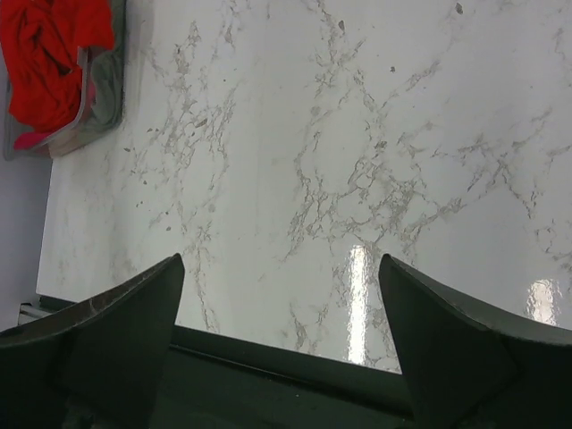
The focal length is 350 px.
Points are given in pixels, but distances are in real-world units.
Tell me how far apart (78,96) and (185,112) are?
0.227 m

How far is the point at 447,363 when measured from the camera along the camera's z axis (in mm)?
88

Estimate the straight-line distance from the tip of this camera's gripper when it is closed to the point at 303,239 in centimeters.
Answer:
25.8

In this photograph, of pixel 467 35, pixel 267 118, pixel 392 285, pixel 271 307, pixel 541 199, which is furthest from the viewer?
pixel 267 118

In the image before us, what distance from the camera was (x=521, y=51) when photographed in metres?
0.308

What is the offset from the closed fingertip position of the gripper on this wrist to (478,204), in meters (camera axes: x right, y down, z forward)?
(0.177, -0.031, 0.163)

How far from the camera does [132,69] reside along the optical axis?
0.648 meters

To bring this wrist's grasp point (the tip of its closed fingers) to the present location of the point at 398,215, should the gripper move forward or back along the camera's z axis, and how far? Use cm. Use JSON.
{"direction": "forward", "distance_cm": 20.1}

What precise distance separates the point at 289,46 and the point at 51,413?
46.7 cm

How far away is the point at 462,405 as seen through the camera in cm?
8.1

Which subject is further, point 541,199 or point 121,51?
point 121,51

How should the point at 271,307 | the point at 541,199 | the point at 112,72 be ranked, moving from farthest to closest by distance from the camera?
the point at 112,72, the point at 271,307, the point at 541,199

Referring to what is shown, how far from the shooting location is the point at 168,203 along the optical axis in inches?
21.37

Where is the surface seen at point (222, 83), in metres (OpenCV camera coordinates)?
(-0.090, -0.194, 0.511)

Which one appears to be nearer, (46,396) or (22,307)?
(46,396)

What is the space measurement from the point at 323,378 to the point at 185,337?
0.217 metres

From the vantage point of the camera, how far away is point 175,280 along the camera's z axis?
13.9cm

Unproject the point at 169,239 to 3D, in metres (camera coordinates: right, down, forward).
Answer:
(-0.176, 0.036, 0.533)

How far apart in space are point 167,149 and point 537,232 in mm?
498

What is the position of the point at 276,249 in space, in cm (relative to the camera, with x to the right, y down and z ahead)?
(-0.9, 4.2, 42.4)

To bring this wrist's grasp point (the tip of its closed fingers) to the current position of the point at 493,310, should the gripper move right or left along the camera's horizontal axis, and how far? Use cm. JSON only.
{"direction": "right", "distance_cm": 5.5}

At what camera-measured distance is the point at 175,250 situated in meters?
0.522

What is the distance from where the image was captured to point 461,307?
0.089m

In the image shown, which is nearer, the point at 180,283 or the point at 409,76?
the point at 180,283

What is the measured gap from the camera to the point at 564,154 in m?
0.283

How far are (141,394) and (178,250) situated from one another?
1.404 feet

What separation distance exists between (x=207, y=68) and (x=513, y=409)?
1.841ft
